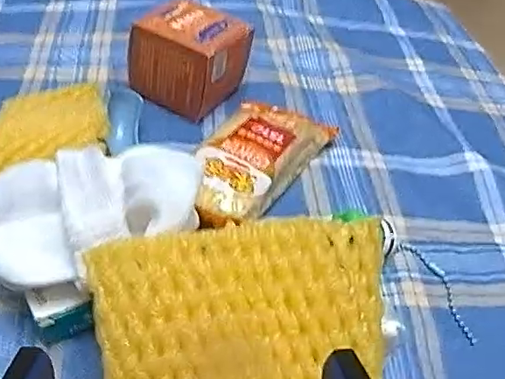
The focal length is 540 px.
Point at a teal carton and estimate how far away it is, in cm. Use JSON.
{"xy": [61, 315], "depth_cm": 18.3}
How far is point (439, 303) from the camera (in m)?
0.219
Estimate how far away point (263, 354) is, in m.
0.141
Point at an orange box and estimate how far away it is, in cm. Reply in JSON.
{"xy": [190, 57], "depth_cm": 25.5}
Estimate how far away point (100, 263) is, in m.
0.140
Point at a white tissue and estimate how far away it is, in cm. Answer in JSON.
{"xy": [96, 201], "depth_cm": 16.5}
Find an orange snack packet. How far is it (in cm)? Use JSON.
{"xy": [260, 162], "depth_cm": 23.4}
